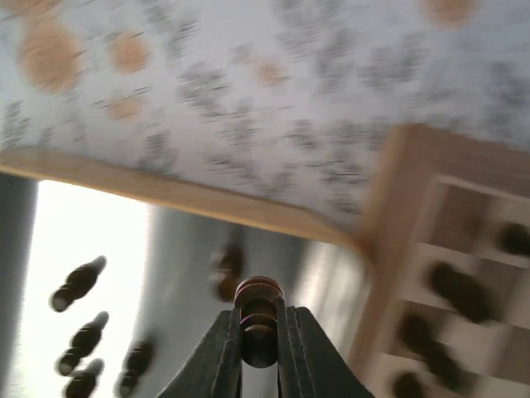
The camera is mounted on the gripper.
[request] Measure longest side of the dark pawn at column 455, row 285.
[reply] Roughly 4 cm at its longest.
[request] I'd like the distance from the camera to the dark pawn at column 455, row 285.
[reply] It's 16 cm away.
